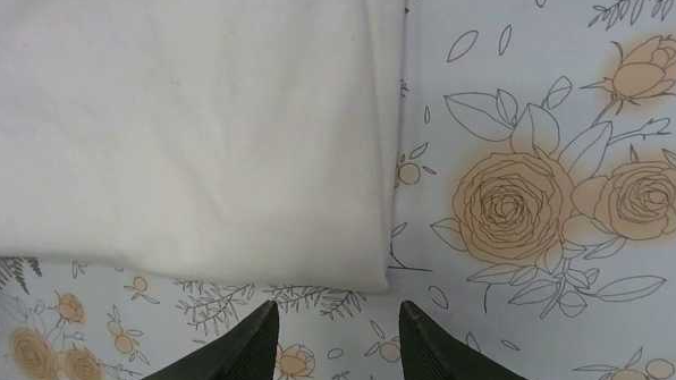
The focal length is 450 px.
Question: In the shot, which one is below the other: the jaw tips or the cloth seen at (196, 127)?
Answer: the jaw tips

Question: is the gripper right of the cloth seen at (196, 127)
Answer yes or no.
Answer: yes

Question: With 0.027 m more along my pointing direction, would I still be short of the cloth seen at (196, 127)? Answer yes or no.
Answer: yes

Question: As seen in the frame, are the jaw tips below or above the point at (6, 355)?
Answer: above

